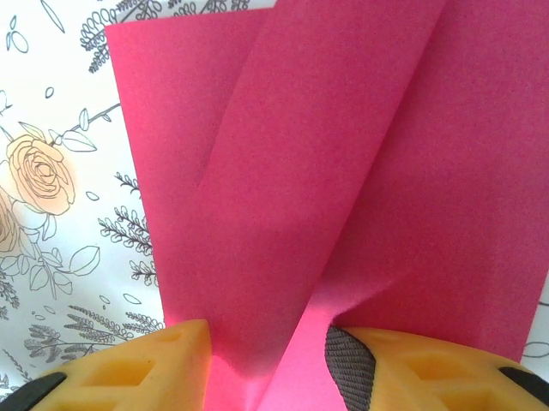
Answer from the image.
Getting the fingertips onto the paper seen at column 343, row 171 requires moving 0 in right, 2 in up and 0 in back.
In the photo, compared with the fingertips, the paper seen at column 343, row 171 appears higher.
